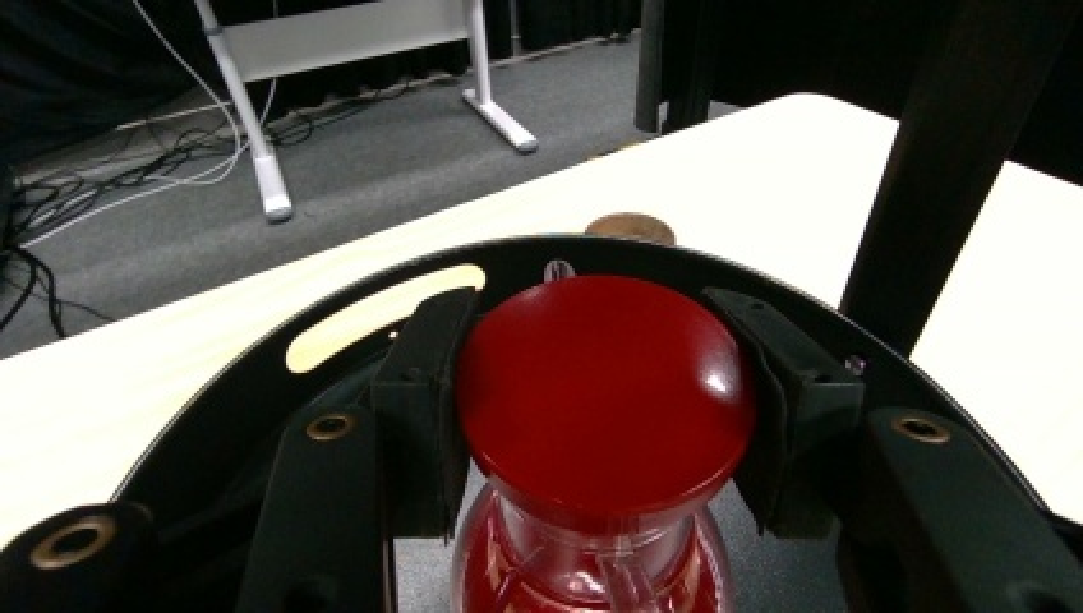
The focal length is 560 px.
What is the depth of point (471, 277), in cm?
25.4
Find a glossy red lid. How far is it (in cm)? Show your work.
Pixel: (604, 384)
Edge pixels: (468, 437), (745, 368)
Size in pixels = √((745 − 468)² + (437 − 368)²) = 285 px
Actual size ≈ 4.3 cm
Depth = focal length × actual size ÷ size in pixels = 560 × 4.3 ÷ 285 = 8.4 cm
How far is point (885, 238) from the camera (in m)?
0.17
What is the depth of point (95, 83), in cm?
159.9
